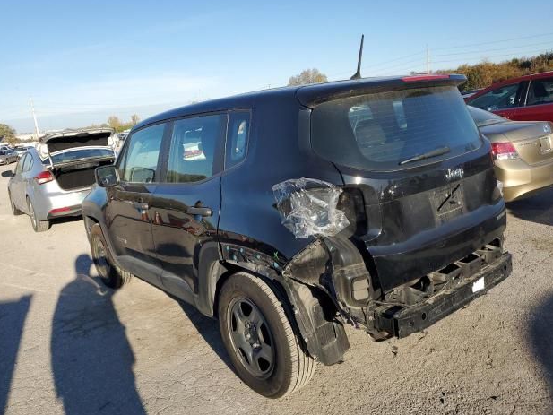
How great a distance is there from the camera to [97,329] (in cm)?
413

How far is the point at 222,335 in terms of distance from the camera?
3.09 m

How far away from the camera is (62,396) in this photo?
311 cm

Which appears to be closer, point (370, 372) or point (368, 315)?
point (368, 315)

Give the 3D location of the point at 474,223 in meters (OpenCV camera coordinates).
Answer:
(1.24, 0.10, 2.73)

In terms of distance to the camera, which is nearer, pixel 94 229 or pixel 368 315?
pixel 368 315

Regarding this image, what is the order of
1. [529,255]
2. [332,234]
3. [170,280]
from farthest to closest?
[529,255]
[170,280]
[332,234]

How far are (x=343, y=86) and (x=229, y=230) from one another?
44.3 inches

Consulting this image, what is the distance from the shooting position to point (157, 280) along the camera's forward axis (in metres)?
3.84

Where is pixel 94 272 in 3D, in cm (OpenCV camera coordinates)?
(-244, 88, 589)

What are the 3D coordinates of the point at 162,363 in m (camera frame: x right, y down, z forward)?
(-0.89, 1.22, 3.42)

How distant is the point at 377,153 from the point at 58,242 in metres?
6.96

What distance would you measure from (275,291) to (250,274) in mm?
226

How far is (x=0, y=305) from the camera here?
5004 millimetres

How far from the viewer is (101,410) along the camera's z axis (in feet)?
9.53

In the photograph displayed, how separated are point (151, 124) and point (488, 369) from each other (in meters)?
3.29

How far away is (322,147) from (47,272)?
5.15 m

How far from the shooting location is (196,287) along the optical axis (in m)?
3.23

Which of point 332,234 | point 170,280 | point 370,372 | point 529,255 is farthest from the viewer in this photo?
point 529,255

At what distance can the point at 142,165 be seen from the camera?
4033 mm

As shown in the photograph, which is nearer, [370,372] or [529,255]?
[370,372]

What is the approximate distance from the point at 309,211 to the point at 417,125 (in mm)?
944

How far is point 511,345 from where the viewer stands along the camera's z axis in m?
3.07
